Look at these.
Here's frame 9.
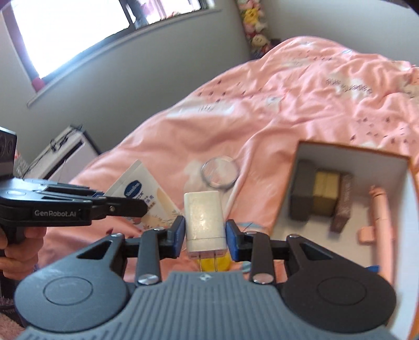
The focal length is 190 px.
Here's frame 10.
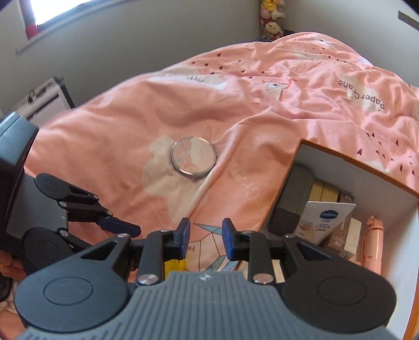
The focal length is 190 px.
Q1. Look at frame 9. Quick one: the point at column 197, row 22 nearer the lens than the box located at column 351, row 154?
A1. No.

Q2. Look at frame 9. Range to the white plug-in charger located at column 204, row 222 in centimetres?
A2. 13.6 centimetres.

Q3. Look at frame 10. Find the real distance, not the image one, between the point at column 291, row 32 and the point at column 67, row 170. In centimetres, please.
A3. 239.4 centimetres.

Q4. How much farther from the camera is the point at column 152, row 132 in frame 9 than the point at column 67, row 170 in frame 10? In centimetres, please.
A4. 20.8 centimetres.

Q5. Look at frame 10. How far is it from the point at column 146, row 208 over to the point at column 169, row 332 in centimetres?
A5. 25.7 centimetres.

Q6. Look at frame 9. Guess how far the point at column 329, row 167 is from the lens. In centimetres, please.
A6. 29.7 centimetres.

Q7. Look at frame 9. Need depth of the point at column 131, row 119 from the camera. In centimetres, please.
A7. 142.7 centimetres.

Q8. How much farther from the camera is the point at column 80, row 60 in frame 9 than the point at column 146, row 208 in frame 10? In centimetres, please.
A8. 70.8 centimetres.

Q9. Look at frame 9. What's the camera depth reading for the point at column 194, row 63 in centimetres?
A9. 159.0 centimetres.

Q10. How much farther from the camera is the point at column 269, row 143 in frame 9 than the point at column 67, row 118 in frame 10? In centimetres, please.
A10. 13.0 centimetres.

